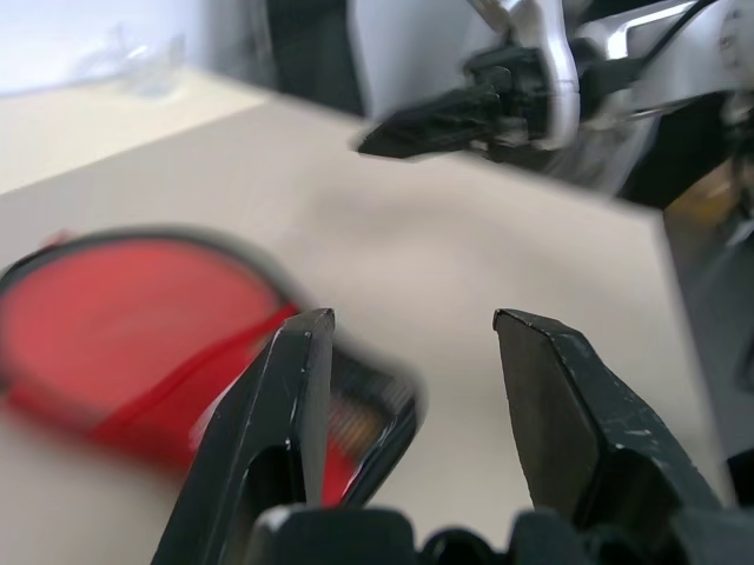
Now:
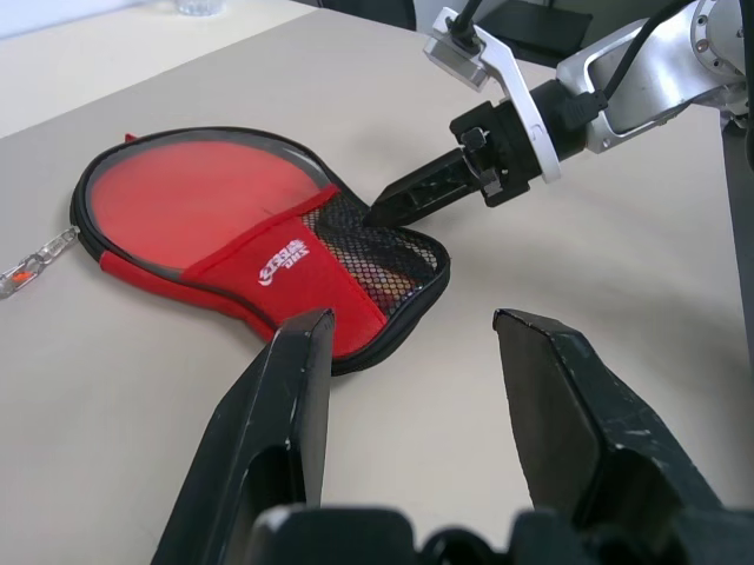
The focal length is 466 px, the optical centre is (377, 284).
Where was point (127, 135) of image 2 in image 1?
[57, 234]
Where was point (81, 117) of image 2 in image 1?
[4, 208]
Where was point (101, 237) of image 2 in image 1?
[11, 364]
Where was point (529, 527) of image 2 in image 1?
on the gripper
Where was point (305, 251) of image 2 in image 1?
hidden
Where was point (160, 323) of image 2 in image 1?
[77, 478]
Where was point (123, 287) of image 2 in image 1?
[32, 430]
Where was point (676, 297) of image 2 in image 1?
hidden
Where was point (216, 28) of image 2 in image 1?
[167, 113]
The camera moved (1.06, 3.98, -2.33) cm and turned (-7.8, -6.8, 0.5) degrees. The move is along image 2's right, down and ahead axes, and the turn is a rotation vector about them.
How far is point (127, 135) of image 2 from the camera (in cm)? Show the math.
Match in image 1: (57, 234)
Lens distortion: small
Corrected for the turn = (57, 234) rotated by (7.8, 6.8, -0.5) degrees = (126, 177)
Parallax in y = 177 - 135 = 42 px
Pixels from centre = 177 - 284 = -107 px
Depth = (focal length * move down - pixels from centre * move ahead) / parallax = (466 * 3.98 - (-107) * (-2.33)) / 42 = (1854.68 - 249.31) / 42 = 1605.37 / 42 = 38.2 cm
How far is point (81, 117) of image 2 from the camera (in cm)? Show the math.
Match in image 1: (4, 208)
Lens distortion: too large to triangulate
Depth by eye: about 40.4 cm
